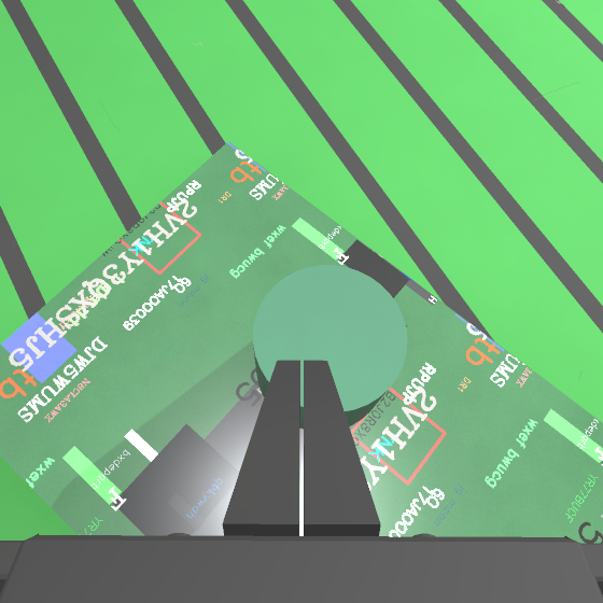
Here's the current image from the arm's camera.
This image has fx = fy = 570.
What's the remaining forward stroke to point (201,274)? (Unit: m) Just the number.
0.106
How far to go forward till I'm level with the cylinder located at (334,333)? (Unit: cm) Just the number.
5.2
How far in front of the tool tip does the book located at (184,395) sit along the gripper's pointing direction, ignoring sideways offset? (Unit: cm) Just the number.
6.0
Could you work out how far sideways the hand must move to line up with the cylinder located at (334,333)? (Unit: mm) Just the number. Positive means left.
-11
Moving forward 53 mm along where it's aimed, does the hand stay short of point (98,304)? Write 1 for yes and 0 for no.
1
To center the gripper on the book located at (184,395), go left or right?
left
